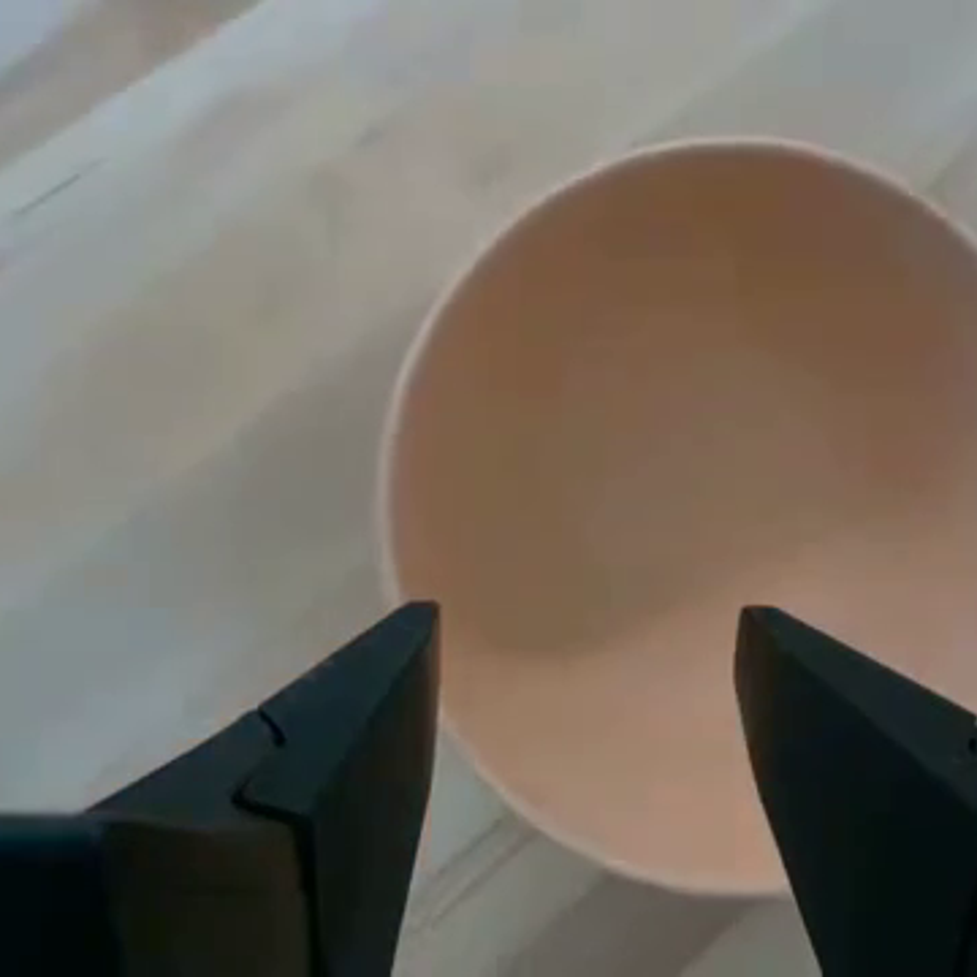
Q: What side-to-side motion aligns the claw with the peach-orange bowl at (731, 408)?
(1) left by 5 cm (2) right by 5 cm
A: 2
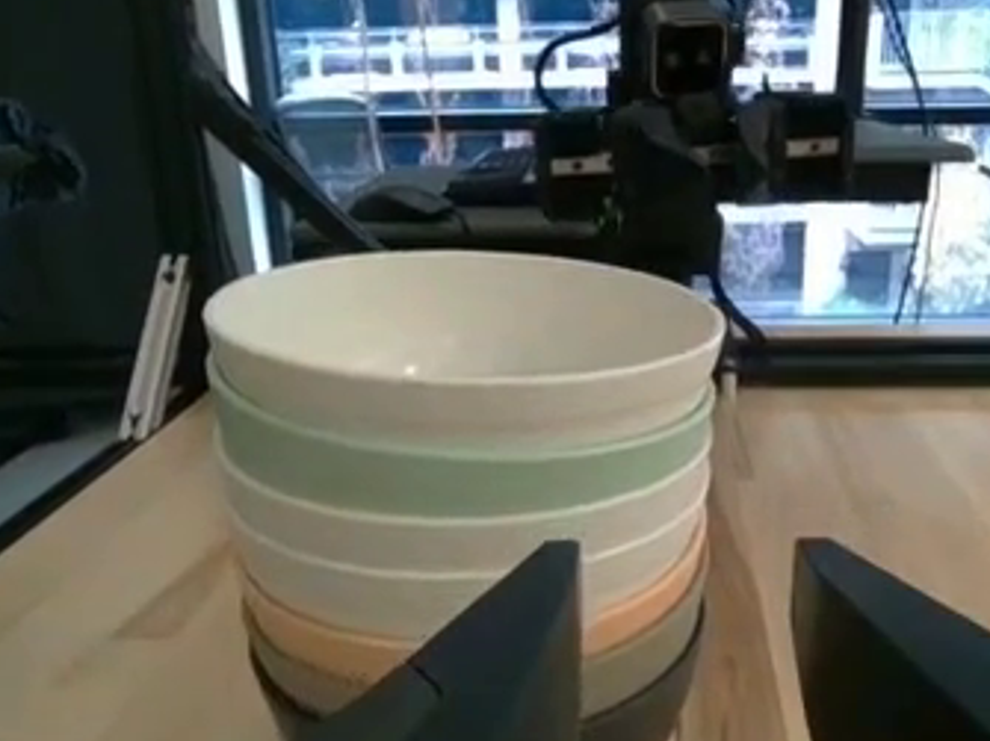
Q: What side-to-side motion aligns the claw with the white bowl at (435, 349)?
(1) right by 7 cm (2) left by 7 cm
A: 2
